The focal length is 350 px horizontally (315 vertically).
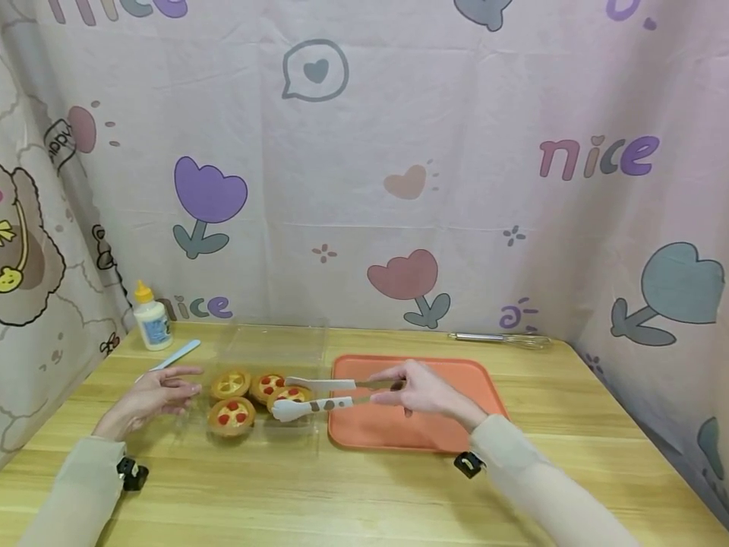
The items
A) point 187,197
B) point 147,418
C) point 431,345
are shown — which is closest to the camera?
point 147,418

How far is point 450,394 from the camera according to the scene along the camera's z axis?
46.9 cm

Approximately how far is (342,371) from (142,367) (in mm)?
400

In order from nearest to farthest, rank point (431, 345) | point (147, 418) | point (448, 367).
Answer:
point (147, 418), point (448, 367), point (431, 345)

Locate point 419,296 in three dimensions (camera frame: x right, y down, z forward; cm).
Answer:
(12.0, 5.7, 80.0)

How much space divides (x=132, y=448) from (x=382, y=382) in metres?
0.408

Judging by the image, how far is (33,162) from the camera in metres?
0.494

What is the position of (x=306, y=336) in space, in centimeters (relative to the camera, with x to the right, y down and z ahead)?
(-13.1, 15.7, 78.0)

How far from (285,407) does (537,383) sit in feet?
1.604

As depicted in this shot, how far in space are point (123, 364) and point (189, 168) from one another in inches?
17.70

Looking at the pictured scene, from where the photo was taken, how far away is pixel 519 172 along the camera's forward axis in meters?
0.678

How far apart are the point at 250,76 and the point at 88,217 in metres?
0.435

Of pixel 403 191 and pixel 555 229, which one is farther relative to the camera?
pixel 555 229

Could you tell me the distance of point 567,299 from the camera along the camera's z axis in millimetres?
804

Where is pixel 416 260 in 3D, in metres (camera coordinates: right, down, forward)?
(0.107, -0.031, 0.750)

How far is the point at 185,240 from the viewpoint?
0.693 m

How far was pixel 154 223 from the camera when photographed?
0.667 meters

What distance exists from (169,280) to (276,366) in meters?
0.332

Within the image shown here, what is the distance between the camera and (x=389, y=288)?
778 millimetres

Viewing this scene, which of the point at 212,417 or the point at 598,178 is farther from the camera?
the point at 598,178

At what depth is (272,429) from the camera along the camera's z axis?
56.8 centimetres

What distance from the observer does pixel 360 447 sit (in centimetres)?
55.5
